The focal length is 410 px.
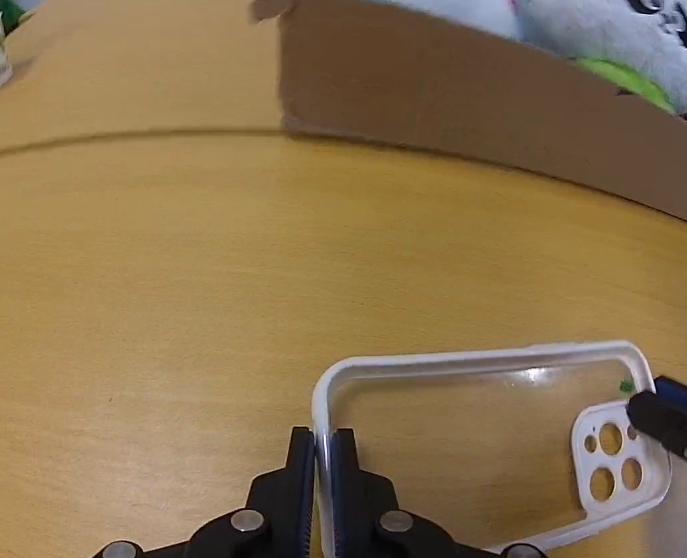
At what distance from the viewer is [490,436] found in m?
0.146

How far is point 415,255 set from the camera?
0.194 meters

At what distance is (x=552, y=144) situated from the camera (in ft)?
0.716

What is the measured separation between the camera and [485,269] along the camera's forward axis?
194 millimetres

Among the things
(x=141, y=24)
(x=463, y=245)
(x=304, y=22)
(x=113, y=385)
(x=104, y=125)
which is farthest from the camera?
(x=141, y=24)

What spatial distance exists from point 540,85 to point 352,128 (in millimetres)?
108

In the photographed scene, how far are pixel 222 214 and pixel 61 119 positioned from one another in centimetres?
17.8

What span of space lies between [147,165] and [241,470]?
6.87 inches

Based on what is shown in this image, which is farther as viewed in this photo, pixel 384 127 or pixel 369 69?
pixel 384 127

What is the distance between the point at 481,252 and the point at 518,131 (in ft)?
0.266

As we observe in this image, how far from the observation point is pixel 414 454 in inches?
5.59

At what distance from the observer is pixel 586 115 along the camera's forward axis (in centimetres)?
19.3

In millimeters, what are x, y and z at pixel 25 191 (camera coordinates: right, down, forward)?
(-197, -63, 200)

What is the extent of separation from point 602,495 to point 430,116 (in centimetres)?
20.6

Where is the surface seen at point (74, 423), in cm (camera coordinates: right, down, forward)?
(-10.9, 5.6, 13.4)

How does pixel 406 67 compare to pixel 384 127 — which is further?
pixel 384 127

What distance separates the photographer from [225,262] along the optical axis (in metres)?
0.182

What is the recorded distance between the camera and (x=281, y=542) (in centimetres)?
6.7

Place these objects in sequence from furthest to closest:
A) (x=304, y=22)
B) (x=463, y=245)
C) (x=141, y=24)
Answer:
(x=141, y=24), (x=463, y=245), (x=304, y=22)

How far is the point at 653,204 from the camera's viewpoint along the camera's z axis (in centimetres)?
24.6

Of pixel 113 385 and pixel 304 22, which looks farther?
pixel 304 22

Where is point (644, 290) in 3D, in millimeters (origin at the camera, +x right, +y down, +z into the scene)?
(184, 1, 203)

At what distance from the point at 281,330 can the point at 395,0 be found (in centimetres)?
18.6
